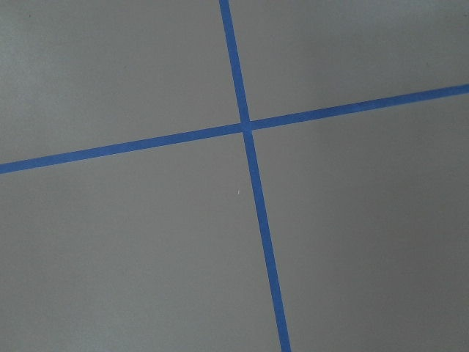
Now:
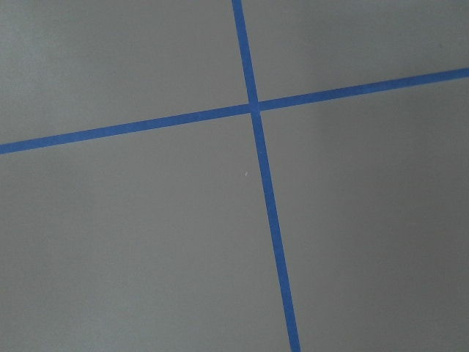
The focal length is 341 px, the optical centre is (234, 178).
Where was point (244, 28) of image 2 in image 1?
[235, 49]
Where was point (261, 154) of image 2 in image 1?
[254, 172]
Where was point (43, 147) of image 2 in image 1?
[38, 167]
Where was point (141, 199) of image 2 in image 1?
[135, 217]
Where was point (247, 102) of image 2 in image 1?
[239, 121]
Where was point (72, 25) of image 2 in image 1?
[67, 47]
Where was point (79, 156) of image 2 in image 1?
[74, 176]
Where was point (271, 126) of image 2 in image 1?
[263, 145]
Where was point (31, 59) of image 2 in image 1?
[25, 81]
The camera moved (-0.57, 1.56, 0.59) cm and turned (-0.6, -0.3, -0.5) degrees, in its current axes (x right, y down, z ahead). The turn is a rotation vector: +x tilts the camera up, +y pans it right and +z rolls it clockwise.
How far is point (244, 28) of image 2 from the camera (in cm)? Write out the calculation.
In image 1: (235, 49)
Lens distortion: small
Corrected for the turn = (235, 49) rotated by (0.6, 0.3, 0.5) degrees = (238, 45)
Parallax in y = 45 − 28 = 17 px
Pixels from centre = 45 − 178 = -133 px
Depth = (focal length × move down − pixels from centre × move ahead) ÷ parallax = (341 × 1.56 − (-133) × 0.59) ÷ 17 = (531.96 − (-78.47)) ÷ 17 = 610.43 ÷ 17 = 35.9 cm
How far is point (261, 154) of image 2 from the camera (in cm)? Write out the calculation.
In image 1: (254, 172)
Lens distortion: small
Corrected for the turn = (254, 172) rotated by (0.6, 0.3, 0.5) degrees = (256, 169)
Parallax in y = 169 − 154 = 15 px
Pixels from centre = 169 − 178 = -9 px
Depth = (focal length × move down − pixels from centre × move ahead) ÷ parallax = (341 × 1.56 − (-9) × 0.59) ÷ 15 = (531.96 − (-5.31)) ÷ 15 = 537.27 ÷ 15 = 35.8 cm
